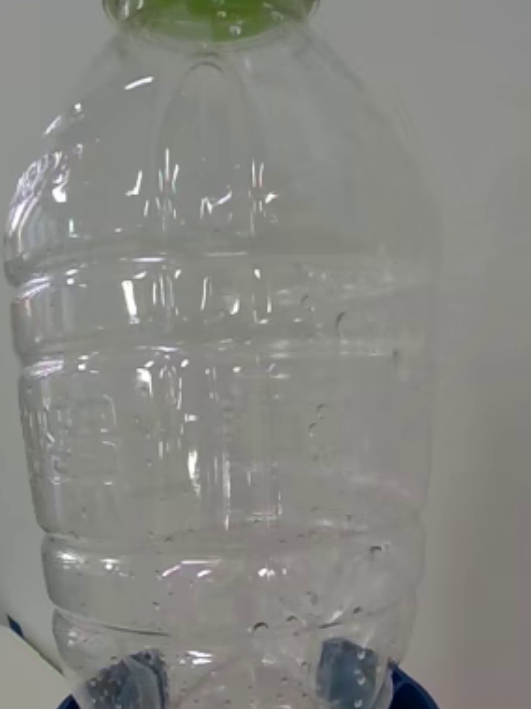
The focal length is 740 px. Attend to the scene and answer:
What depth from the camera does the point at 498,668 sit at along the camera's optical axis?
0.280m

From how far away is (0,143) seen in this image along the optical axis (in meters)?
0.438

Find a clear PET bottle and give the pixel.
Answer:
(221, 369)

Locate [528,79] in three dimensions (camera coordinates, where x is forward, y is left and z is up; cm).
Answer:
(22.0, -7.4, 7.7)

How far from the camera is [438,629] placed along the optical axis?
0.296 m

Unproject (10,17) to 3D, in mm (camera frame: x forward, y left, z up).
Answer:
(396, 132, 173)

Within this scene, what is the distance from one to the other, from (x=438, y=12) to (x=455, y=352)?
105mm

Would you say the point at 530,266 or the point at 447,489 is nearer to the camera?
the point at 530,266

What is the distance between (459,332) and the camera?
0.256 m

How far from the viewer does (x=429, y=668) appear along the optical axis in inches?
11.95

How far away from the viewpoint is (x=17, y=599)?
2.100 feet

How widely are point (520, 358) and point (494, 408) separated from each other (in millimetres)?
21

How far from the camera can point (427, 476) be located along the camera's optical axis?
0.917 feet

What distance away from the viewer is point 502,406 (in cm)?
25.3

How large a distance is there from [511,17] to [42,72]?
0.254 metres
